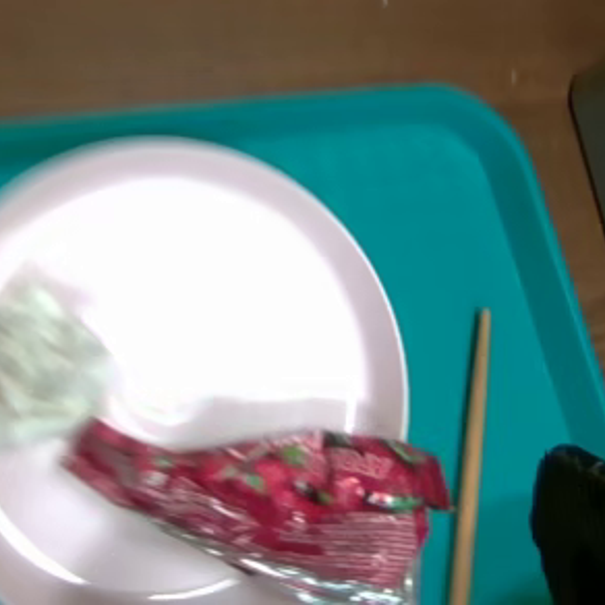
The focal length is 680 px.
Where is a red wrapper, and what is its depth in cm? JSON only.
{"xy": [303, 502], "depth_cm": 23.2}
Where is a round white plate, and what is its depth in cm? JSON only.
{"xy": [216, 274], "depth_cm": 28.1}
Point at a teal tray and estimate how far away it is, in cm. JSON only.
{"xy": [409, 158], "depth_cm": 32.5}
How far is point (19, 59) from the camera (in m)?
0.297
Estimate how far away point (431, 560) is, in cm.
27.3
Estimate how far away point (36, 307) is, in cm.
25.7
